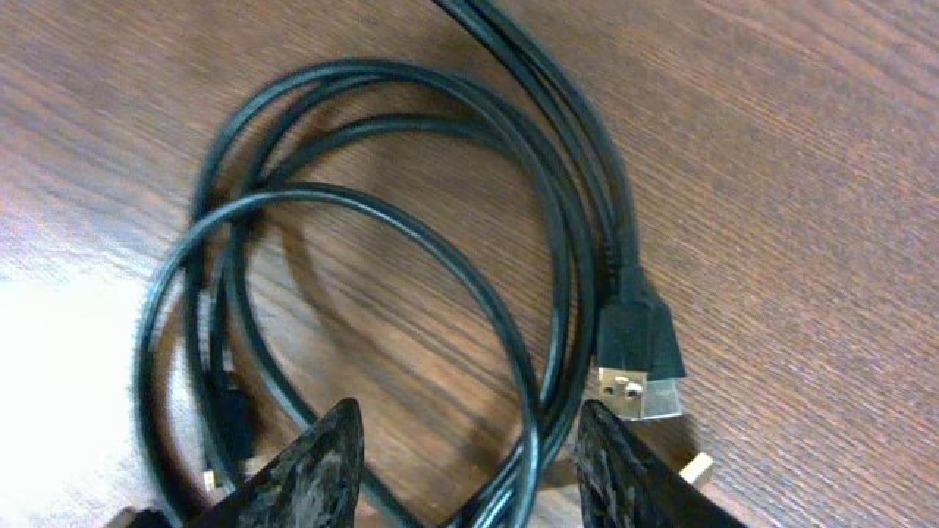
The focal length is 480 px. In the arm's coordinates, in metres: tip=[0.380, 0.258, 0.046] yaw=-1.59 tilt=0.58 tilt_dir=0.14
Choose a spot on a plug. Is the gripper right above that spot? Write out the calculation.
Plug: at (640, 367)
Spot straight below the gripper: (484, 397)
Offset right in the image ≈ 0.045 m
Offset up in the image ≈ 0.012 m
Image right, in the arm's axes = (cos(yaw), sin(yaw)) = (cos(-1.59), sin(-1.59)) = (-0.019, -1.000)
Image up, in the arm's axes = (-sin(yaw), cos(yaw)) = (1.000, -0.019)
Move = offset right × image right + offset up × image up = 0.045 × (-0.019, -1.000) + 0.012 × (1.000, -0.019) = (0.011, -0.045) m
Goal = tip + move = (0.380, 0.258) + (0.011, -0.045) = (0.391, 0.213) m
Length of the move = √(0.011² + (-0.045)²) = 0.046 m
Lined up (within 0.02 m)? 0.046 ≥ 0.02, so no
